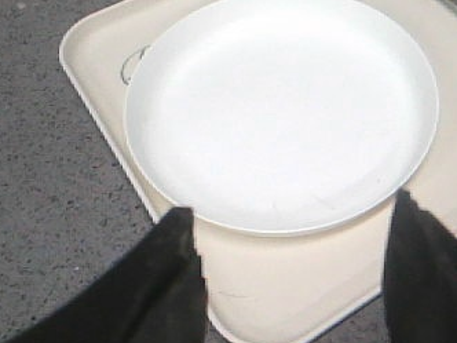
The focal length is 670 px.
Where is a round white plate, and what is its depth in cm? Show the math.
Position in the image: (281, 113)
Endpoints: (125, 112), (438, 112)
Size in pixels = 438 − 125 = 313 px
Real size ≈ 18.1 cm
Depth = focal length × real size / size in pixels = 670 × 18.1 / 313 = 38.7 cm
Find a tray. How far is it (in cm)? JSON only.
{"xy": [278, 289], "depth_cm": 33.8}
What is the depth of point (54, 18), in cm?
47.7
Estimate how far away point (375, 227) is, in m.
0.36
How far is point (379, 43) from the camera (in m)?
0.43
